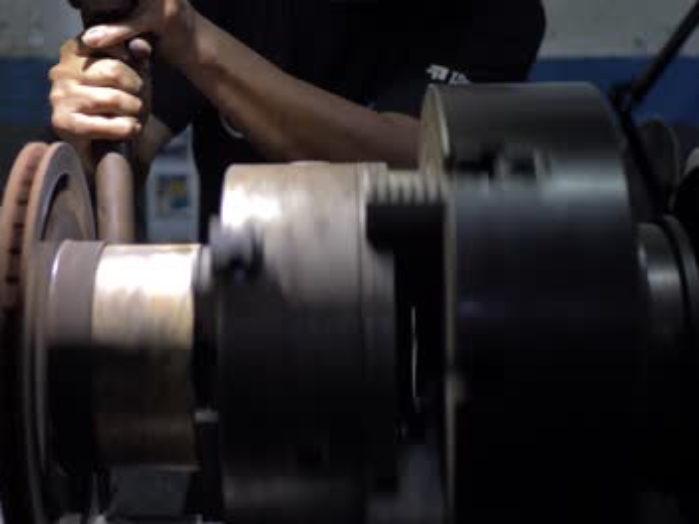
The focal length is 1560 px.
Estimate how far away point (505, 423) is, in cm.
89.5
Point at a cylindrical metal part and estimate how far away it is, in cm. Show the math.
Pixel: (130, 346)
Edge pixels: (106, 247), (155, 465)
Apparent size = √((155 - 106)² + (465 - 247)²) = 223 px
Real size ≈ 14.0 cm
Distance from the camera = focal length · real size / apparent size = 1560 · 14.0 / 223 = 97.9 cm
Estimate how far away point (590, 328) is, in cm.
89.1
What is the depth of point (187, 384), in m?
0.967
